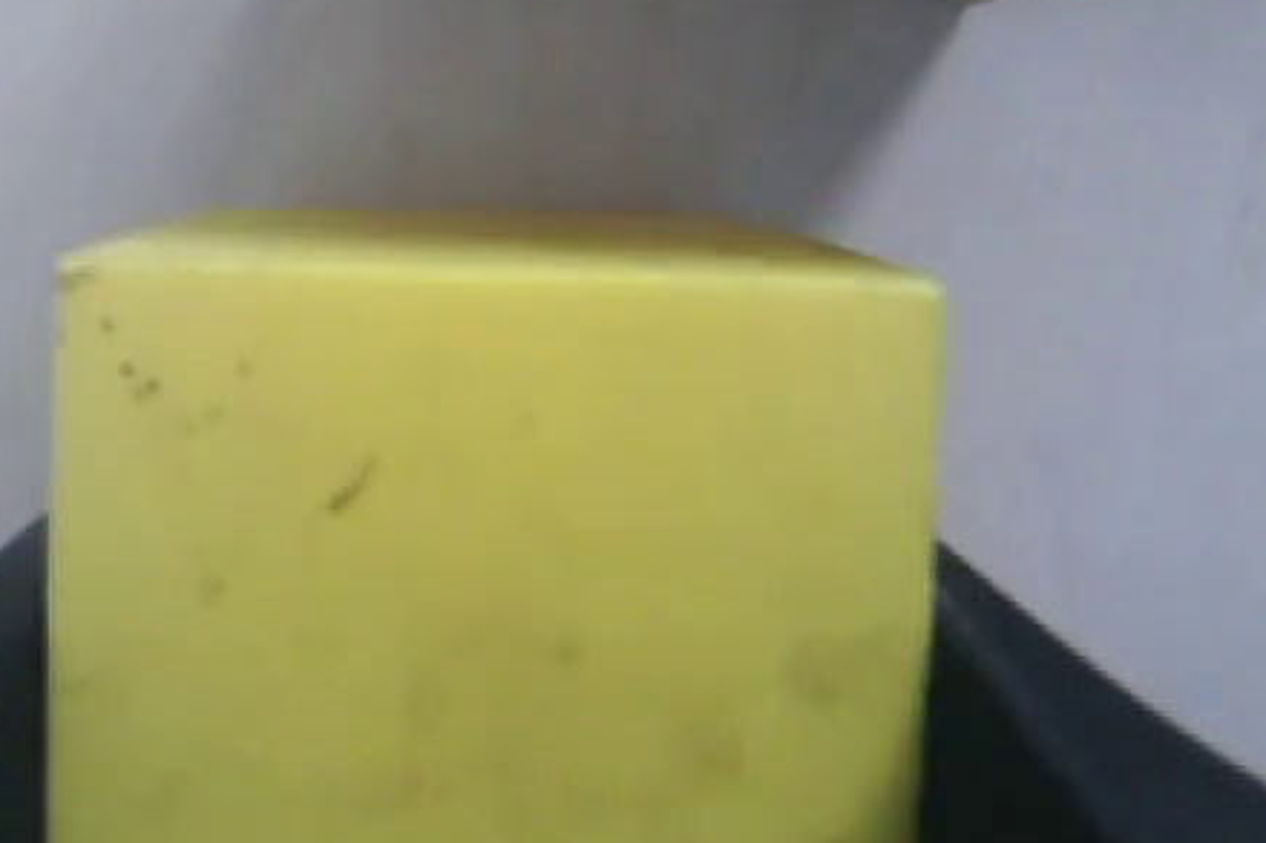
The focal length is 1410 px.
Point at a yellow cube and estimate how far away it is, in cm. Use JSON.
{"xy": [496, 548], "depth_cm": 8.9}
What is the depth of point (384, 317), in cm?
8.8
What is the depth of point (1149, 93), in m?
0.162
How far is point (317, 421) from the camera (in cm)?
8.8
